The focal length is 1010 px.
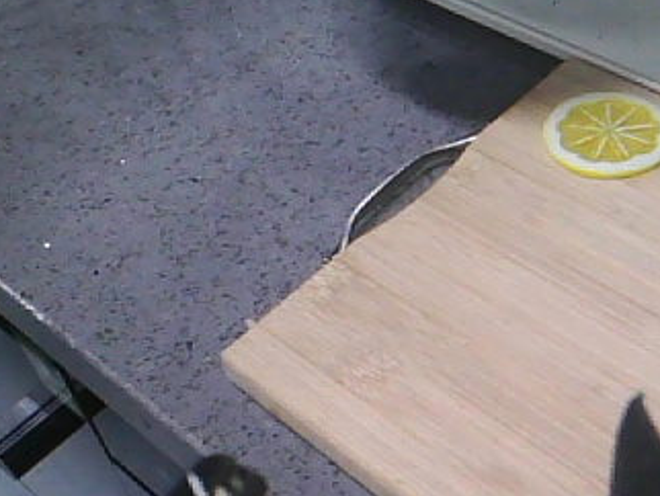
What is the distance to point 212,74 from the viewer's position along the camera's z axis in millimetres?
554

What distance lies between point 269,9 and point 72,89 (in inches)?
4.74

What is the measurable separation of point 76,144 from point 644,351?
0.304 meters

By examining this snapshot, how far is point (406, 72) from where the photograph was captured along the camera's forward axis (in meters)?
0.535

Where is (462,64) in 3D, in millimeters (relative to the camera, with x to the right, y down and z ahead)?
(70, -98, 533)

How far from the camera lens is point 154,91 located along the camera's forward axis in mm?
550

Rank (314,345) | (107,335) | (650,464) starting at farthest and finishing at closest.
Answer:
(107,335) > (314,345) > (650,464)

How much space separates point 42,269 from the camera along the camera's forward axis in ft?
1.538

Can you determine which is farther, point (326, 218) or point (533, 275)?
point (326, 218)

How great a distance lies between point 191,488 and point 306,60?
1.534 ft

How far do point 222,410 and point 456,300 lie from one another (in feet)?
0.336

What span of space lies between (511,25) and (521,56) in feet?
0.064

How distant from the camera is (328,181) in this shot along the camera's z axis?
0.485 metres

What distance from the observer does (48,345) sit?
459 mm

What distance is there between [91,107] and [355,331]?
227 millimetres

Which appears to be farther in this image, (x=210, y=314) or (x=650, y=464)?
(x=210, y=314)

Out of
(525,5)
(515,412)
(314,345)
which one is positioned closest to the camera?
(515,412)

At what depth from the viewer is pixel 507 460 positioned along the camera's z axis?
0.352 m

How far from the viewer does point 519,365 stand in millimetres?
378

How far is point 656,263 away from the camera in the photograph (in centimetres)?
40.3

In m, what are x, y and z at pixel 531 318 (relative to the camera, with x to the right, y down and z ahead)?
(0.079, 0.028, 0.392)

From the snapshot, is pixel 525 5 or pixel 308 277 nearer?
pixel 308 277

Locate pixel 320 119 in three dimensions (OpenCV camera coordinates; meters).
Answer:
(-0.005, -0.066, 0.517)
